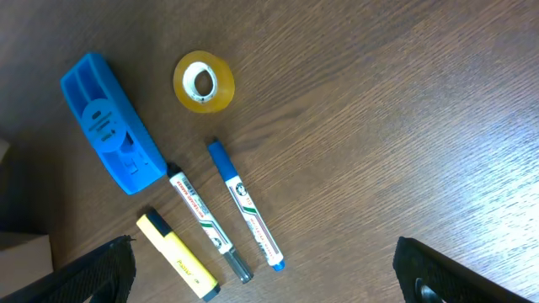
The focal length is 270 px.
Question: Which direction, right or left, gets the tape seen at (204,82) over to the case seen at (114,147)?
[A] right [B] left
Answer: B

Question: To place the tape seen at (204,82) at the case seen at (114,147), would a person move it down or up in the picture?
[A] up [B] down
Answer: B

